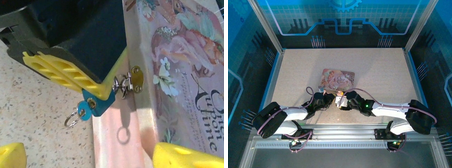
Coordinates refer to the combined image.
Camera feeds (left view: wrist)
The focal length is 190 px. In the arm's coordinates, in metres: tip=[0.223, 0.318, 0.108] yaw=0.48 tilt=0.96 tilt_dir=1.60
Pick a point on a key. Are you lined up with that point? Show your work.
Key: pixel (82, 112)
Going straight down, the gripper lands at: (30, 153)
Error right in the image ≈ 0.017 m
Error up in the image ≈ 0.028 m
Image right, in the arm's axes = (cos(yaw), sin(yaw)) = (cos(0.48), sin(0.48)) = (0.887, 0.462)
Image up, in the arm's axes = (-sin(yaw), cos(yaw)) = (-0.462, 0.887)
Move = error right * image right + error up * image up = 0.017 * (0.887, 0.462) + 0.028 * (-0.462, 0.887) = (0.002, 0.033) m
New position = tip + move = (0.223, 0.318) + (0.002, 0.033) = (0.225, 0.351) m
Distance to move = sqrt(0.002^2 + 0.033^2) = 0.033 m
Lined up (within 0.02 m)? 0.033 >= 0.02, so no
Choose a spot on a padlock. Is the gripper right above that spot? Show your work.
Padlock: pixel (98, 102)
Going straight down, the gripper lands at: (30, 153)
Error right in the image ≈ 0.025 m
Error up in the image ≈ 0.035 m
Image right, in the arm's axes = (cos(yaw), sin(yaw)) = (cos(0.48), sin(0.48)) = (0.887, 0.462)
Image up, in the arm's axes = (-sin(yaw), cos(yaw)) = (-0.462, 0.887)
Move = error right * image right + error up * image up = 0.025 * (0.887, 0.462) + 0.035 * (-0.462, 0.887) = (0.006, 0.043) m
New position = tip + move = (0.223, 0.318) + (0.006, 0.043) = (0.229, 0.361) m
Distance to move = sqrt(0.006^2 + 0.043^2) = 0.043 m
Lined up (within 0.02 m)? 0.043 >= 0.02, so no
